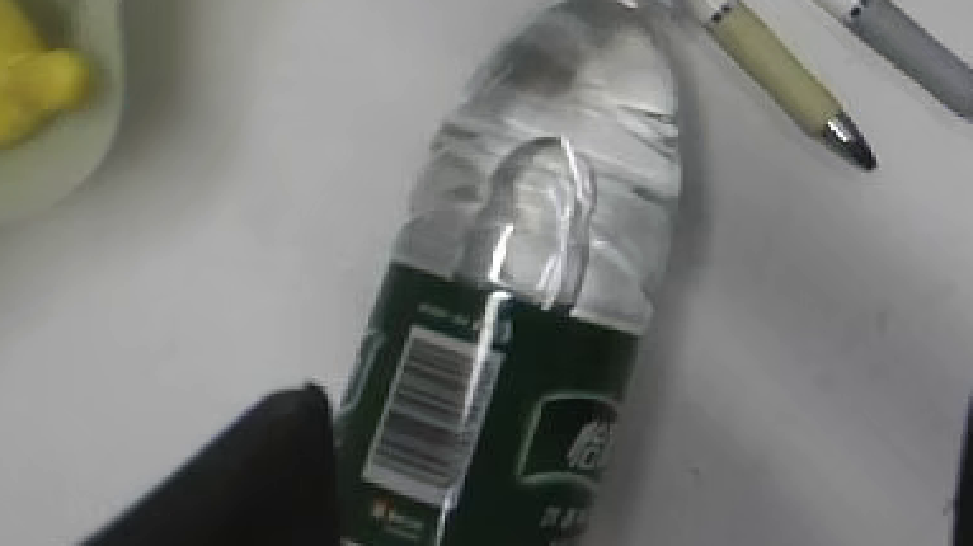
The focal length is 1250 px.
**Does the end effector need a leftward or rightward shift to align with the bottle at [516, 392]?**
left

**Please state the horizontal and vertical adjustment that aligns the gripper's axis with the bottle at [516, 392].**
2.4 cm left / 6.0 cm down

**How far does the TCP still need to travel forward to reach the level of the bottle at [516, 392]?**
11.5 cm

